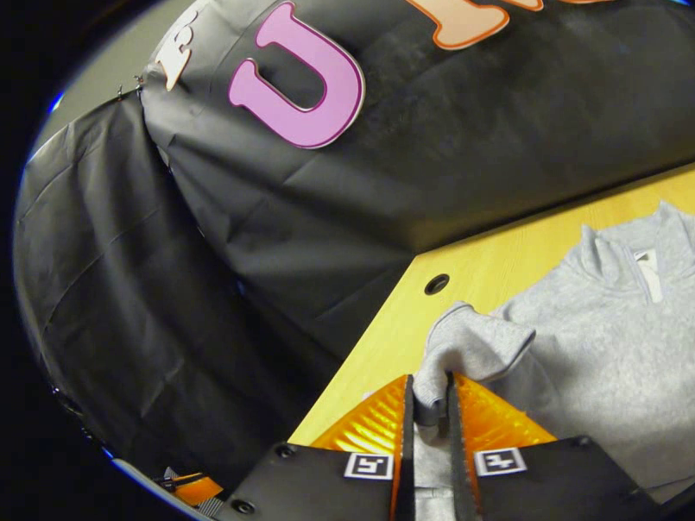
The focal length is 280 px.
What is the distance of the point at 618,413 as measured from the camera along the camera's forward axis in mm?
90

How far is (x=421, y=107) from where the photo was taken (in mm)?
348

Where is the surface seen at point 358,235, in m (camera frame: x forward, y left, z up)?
(0.583, -0.023, 0.059)

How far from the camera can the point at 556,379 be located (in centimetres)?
15.9

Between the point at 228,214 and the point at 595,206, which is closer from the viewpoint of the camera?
the point at 595,206

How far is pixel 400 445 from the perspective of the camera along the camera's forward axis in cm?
6.9

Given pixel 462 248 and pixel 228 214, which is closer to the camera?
pixel 462 248

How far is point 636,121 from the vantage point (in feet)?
0.527

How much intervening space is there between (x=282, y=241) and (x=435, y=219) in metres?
0.374

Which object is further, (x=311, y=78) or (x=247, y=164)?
(x=247, y=164)

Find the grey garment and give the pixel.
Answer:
(675, 338)

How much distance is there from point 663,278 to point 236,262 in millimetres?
898

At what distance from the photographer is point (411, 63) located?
303 millimetres

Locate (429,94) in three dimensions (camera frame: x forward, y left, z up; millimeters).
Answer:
(327, -101, 279)

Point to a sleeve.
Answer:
[473, 343]

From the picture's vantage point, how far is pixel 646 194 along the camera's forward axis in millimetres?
197

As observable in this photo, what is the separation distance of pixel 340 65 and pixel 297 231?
40.9 centimetres

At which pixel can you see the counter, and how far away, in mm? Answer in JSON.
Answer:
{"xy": [495, 265], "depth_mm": 365}

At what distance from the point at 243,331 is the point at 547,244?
0.806 m

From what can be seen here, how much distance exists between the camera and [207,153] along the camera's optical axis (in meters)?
0.609
